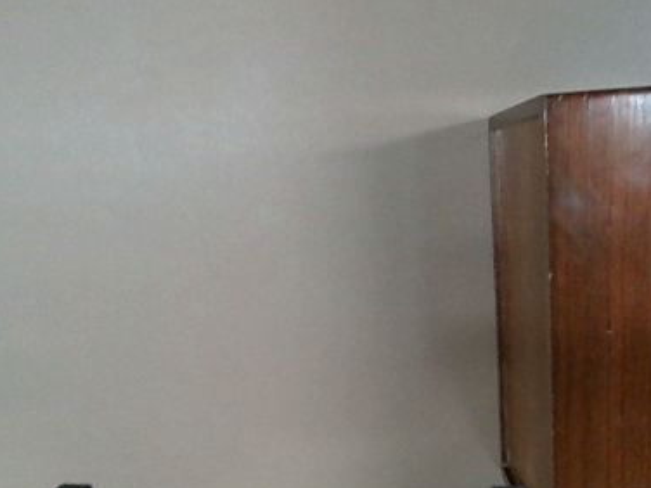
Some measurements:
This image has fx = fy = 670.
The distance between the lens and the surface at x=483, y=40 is 61 cm.
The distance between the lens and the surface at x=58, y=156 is 65 cm.
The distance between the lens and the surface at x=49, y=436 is 68 cm.
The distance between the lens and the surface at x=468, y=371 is 64 cm.
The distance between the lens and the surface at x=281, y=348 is 65 cm.
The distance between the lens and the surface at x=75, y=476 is 69 cm.
